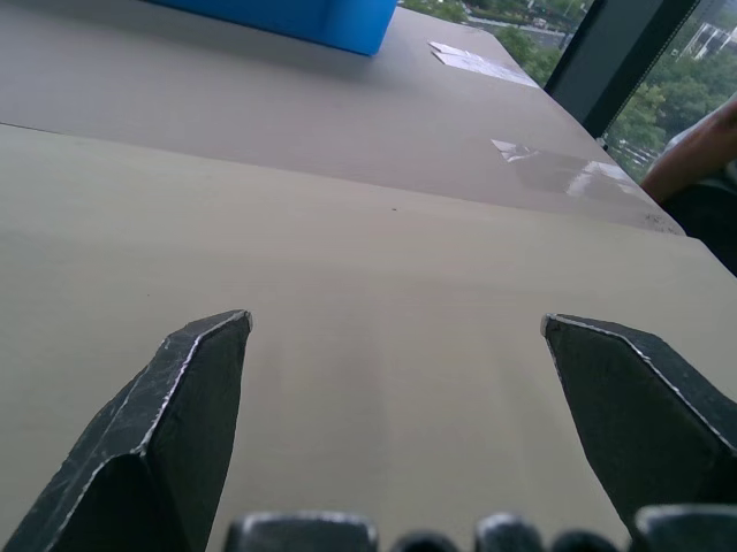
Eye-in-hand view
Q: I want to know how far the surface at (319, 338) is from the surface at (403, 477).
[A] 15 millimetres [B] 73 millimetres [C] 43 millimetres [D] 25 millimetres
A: C
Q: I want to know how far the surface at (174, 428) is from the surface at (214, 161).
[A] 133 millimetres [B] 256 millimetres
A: A
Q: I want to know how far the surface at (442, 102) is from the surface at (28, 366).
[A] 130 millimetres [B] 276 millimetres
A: B
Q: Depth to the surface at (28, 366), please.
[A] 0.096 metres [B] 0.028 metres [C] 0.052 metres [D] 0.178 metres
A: A
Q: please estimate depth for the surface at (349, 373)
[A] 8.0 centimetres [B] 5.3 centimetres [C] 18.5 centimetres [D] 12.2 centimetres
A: D
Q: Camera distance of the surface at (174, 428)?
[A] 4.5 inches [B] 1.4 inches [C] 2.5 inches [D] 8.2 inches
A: C
